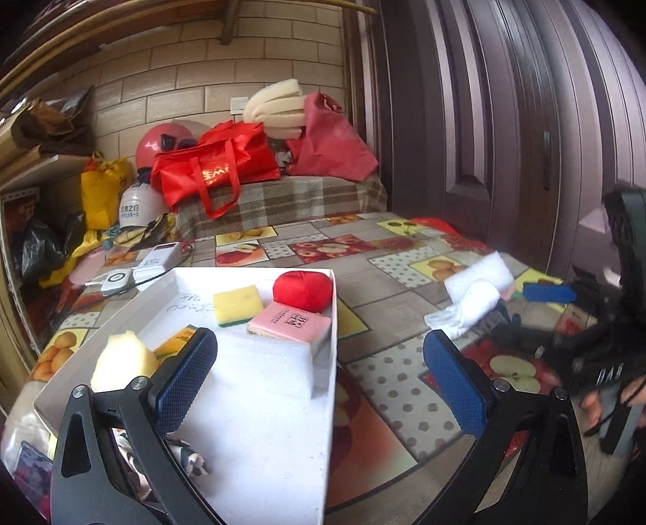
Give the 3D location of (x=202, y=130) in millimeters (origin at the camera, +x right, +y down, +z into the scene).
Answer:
(-443, -508, 768)

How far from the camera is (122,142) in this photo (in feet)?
2.38

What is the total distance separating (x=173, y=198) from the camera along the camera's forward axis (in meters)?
0.64

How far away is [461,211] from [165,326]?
0.94m

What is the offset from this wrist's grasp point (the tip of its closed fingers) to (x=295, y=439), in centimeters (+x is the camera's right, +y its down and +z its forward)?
(-1.7, 8.9, 1.3)

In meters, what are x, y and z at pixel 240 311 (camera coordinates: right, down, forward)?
(-0.090, 0.053, 0.270)

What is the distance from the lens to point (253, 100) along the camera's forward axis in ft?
2.33

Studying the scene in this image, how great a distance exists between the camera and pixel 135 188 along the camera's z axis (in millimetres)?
673

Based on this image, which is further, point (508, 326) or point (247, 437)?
point (247, 437)

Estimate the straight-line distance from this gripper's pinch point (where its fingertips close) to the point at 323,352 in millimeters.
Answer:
113

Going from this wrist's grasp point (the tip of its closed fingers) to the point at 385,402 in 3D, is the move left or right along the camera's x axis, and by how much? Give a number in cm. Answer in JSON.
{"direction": "right", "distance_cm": 5.4}

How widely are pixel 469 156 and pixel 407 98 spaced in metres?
0.34

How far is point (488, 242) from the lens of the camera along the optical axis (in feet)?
2.32

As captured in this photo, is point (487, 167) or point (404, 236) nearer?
point (404, 236)

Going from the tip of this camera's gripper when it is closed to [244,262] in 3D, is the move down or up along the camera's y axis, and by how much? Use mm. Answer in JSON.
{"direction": "up", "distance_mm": 39}

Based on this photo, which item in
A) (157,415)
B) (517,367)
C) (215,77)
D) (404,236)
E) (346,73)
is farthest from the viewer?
(346,73)

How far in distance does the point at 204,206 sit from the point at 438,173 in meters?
0.85

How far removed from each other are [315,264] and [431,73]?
37.15 inches

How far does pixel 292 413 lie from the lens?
6.53 inches

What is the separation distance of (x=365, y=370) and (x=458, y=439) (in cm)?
10.8

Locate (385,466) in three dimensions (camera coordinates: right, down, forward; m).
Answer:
(0.044, 0.135, 0.122)

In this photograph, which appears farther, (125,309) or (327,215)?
(327,215)

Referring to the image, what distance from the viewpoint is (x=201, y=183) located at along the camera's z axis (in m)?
0.64

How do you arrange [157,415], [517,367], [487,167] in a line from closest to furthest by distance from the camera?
1. [157,415]
2. [517,367]
3. [487,167]

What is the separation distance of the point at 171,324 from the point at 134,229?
63.6cm

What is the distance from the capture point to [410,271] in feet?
1.33

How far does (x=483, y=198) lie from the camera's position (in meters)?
0.70
